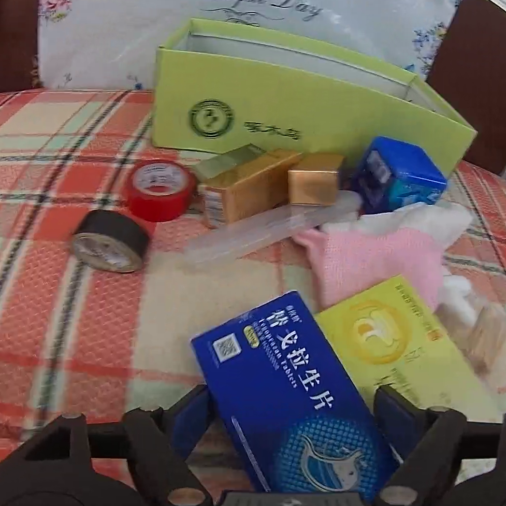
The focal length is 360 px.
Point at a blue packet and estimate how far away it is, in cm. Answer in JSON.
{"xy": [282, 379], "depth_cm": 14.0}
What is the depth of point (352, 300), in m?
0.185
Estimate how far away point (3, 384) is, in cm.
12.7
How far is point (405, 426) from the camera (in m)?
0.111
